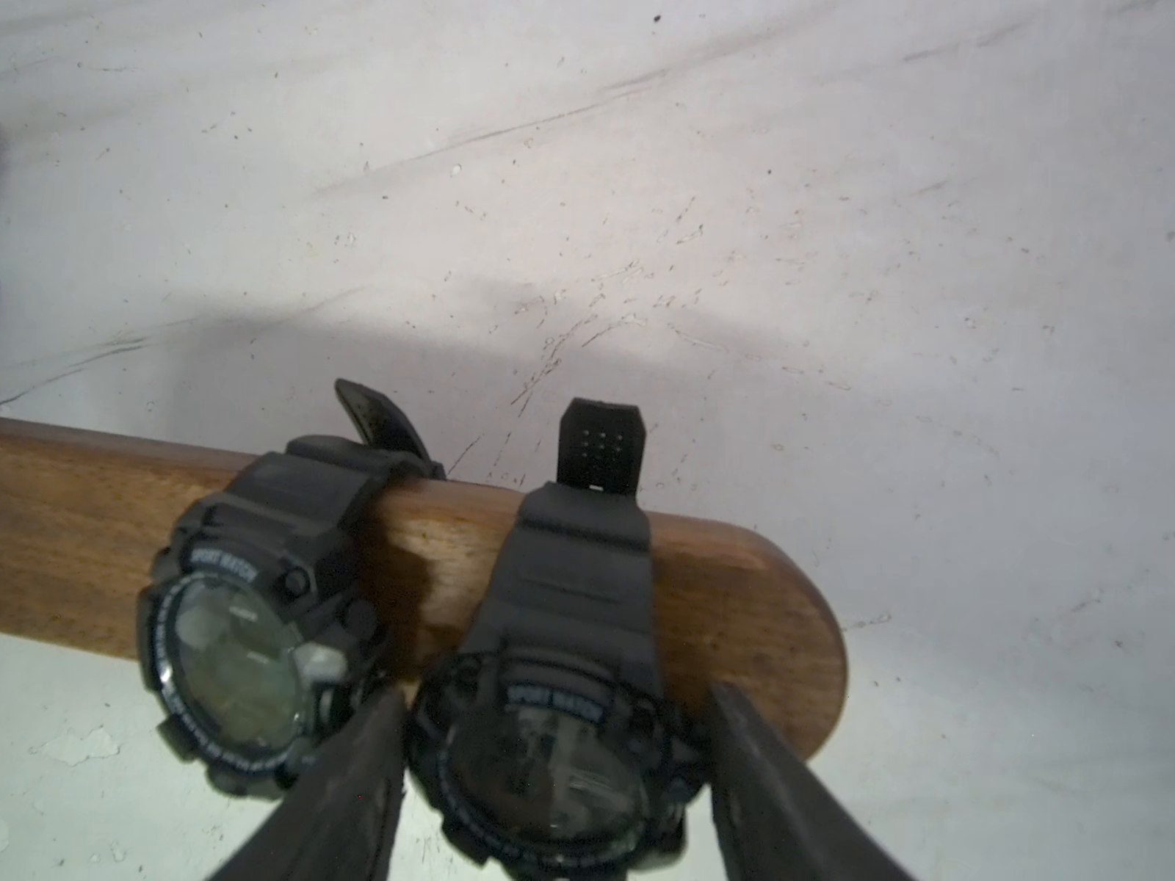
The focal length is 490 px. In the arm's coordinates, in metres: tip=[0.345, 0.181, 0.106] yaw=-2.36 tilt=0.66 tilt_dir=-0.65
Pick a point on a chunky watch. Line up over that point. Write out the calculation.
Chunky watch: at (541, 754)
Where the gripper would land: (552, 712)
Error right in the picture ≈ -0.001 m
Error up in the picture ≈ -0.002 m
Picture right, in the arm's axes = (cos(yaw), sin(yaw)) = (cos(-2.36), sin(-2.36)) = (-0.710, -0.704)
Picture up, in the arm's axes = (-sin(yaw), cos(yaw)) = (0.704, -0.710)
Move = error right × picture right + error up × picture up = -0.001 × (-0.710, -0.704) + (-0.002) × (0.704, -0.710) = (-0.001, 0.002) m
Goal = tip + move = (0.345, 0.181) + (-0.001, 0.002) = (0.344, 0.183) m
Distance to move = √((-0.001)² + 0.002²) = 0.002 m
Lined up already (within 0.02 m)? 0.002 < 0.02, so yes
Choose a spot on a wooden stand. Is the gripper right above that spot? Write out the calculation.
Wooden stand: at (45, 519)
Where the gripper would land: (552, 712)
Error right in the picture ≈ -0.125 m
Error up in the picture ≈ 0.034 m
Picture right, in the arm's axes = (cos(yaw), sin(yaw)) = (cos(-2.36), sin(-2.36)) = (-0.710, -0.704)
Picture up, in the arm's axes = (-sin(yaw), cos(yaw)) = (0.704, -0.710)
Move = error right × picture right + error up × picture up = -0.125 × (-0.710, -0.704) + 0.034 × (0.704, -0.710) = (0.113, 0.064) m
Goal = tip + move = (0.345, 0.181) + (0.113, 0.064) = (0.458, 0.245) m
Distance to move = √(0.113² + 0.064²) = 0.130 m
Lined up (within 0.02 m)? 0.130 ≥ 0.02, so no
